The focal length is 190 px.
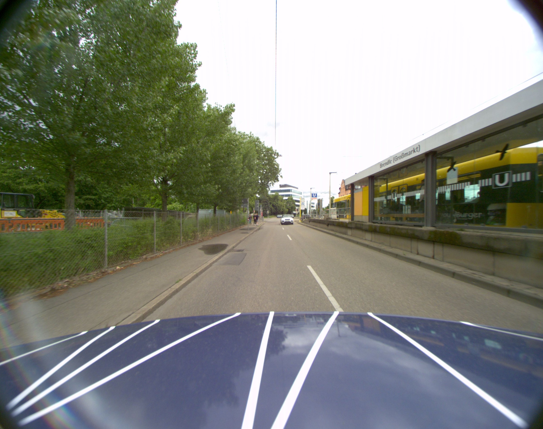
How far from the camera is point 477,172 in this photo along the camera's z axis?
22.0 ft

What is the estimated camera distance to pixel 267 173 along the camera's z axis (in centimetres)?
4480

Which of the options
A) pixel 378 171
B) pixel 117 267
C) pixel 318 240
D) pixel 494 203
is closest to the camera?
pixel 117 267

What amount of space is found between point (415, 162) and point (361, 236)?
478 cm

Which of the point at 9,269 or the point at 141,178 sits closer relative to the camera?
the point at 9,269

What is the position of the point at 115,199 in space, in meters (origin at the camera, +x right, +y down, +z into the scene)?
(-28.38, -2.72, 34.81)

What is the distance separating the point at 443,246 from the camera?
16.6 ft

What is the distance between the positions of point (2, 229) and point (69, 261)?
1094 centimetres

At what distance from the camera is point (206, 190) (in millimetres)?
12183

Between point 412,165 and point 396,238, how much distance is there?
8.66ft

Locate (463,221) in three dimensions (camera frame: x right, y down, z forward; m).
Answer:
(7.24, 0.27, 7.16)

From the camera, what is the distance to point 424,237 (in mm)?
5658

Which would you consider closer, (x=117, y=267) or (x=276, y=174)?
(x=117, y=267)

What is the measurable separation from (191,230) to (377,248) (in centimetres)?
901

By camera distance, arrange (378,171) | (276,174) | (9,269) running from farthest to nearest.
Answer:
(276,174), (378,171), (9,269)

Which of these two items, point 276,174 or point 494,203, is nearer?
point 494,203

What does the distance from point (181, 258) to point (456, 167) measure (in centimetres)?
1113

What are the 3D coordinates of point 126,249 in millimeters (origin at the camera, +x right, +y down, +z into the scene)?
(-4372, 1067, 5773)

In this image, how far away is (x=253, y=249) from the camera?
9.69 metres

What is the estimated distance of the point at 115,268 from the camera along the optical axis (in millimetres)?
5660

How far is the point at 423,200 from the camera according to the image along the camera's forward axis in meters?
6.97

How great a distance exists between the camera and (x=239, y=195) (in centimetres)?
1775

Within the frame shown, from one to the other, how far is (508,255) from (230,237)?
42.4ft
